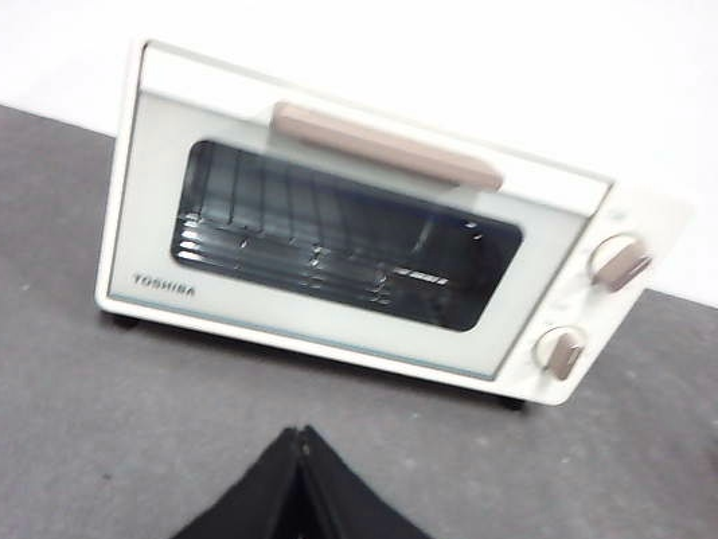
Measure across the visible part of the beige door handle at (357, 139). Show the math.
True size ≈ 13.5 cm
Edge pixels: (273, 115), (501, 182)
Apparent size = sqrt((501 - 273)^2 + (182 - 115)^2) = 238 px
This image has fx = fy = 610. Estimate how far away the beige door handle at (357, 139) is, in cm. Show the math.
Depth = focal length * true size / apparent size = 610 * 13.5 / 238 = 34.6 cm
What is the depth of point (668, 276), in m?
0.88
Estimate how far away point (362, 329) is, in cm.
44.0
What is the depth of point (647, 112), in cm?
75.6
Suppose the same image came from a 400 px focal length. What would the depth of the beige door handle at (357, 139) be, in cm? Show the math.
Depth = focal length * true size / apparent size = 400 * 13.5 / 238 = 22.7 cm
